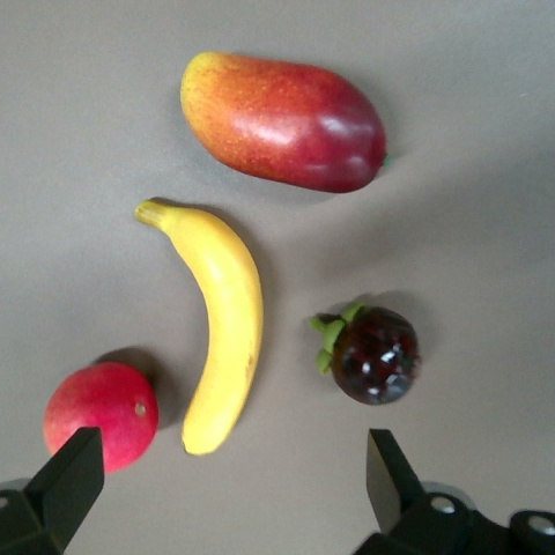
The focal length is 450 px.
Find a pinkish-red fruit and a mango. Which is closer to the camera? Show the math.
Pinkish-red fruit: at (101, 414), depth: about 29.3 cm
Mango: at (282, 120), depth: about 22.9 cm
Comparison: 22.9 < 29.3
Closer to the camera: mango
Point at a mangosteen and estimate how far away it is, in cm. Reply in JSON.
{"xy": [374, 354], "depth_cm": 26.9}
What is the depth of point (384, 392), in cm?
27.2
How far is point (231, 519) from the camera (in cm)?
38.6
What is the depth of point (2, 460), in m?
0.399
